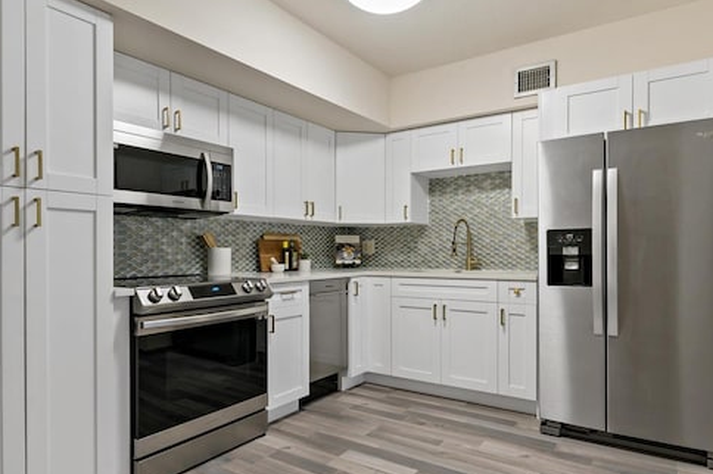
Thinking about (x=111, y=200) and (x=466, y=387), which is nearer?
(x=111, y=200)

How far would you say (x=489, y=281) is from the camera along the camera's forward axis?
3.40m

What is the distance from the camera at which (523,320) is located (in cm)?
328

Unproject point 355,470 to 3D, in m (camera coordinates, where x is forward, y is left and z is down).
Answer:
(2.41, 0.00, 1.20)

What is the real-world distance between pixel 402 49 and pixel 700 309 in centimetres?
258

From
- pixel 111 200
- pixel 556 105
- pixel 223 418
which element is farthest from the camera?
pixel 556 105

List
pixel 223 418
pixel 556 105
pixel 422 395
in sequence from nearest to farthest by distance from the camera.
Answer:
1. pixel 223 418
2. pixel 556 105
3. pixel 422 395

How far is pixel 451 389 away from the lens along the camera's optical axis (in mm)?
3644

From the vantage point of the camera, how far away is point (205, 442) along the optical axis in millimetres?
2486

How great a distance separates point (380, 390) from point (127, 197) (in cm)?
245

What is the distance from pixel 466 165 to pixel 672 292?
5.74 feet

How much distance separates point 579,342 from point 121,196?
2.67 metres

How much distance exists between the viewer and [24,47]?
186 centimetres

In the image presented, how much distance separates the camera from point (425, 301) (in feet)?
12.1

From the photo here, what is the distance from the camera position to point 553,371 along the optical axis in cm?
293

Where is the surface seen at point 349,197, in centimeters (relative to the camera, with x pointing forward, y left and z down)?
(424, 6, -34)

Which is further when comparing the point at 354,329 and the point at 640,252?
the point at 354,329

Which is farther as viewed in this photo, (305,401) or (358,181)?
(358,181)

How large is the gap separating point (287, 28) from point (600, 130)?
2.07 meters

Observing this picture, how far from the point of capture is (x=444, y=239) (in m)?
4.30

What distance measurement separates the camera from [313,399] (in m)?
3.59

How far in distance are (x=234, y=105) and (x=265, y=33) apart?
55 cm

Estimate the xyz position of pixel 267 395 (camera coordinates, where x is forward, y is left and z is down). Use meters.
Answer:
(2.92, 0.55, 0.98)
